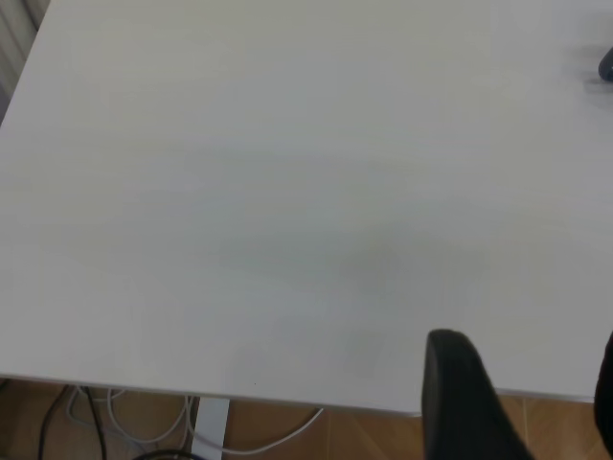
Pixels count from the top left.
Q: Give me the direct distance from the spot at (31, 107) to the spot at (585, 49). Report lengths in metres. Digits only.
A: 0.558
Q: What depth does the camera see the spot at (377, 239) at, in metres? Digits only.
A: 0.505
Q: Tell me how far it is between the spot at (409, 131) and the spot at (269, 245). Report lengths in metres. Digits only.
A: 0.179
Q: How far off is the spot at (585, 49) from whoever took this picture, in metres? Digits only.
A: 0.611
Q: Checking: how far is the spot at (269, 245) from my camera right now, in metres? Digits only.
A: 0.502
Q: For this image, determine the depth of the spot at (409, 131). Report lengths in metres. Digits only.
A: 0.561
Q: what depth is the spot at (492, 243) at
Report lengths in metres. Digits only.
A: 0.501
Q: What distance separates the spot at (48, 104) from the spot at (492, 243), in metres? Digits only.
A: 0.435
